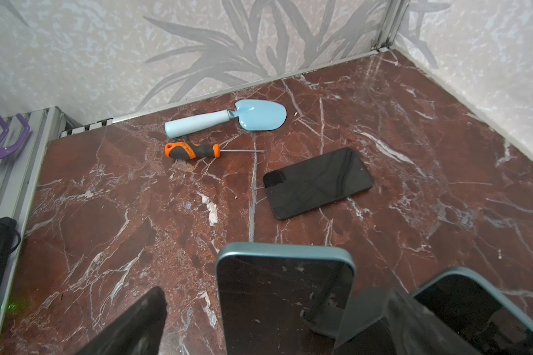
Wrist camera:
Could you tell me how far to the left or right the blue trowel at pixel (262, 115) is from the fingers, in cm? Left 2.2 centimetres.
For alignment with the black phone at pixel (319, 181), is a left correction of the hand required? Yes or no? No.
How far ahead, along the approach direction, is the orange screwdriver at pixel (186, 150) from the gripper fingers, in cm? Approx. 24.2 centimetres.
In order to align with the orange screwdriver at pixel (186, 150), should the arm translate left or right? Left.
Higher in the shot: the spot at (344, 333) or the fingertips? The fingertips.
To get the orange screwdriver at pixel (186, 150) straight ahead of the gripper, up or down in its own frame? Down.
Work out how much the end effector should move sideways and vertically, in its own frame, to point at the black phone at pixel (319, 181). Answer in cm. Right 6.1 centimetres, then down 6.2 centimetres.
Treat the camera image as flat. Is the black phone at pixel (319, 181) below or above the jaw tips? Above.
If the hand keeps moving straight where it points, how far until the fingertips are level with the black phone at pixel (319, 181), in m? Approx. 0.210 metres.
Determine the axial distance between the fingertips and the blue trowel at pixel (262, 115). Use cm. Approx. 31.2 centimetres.
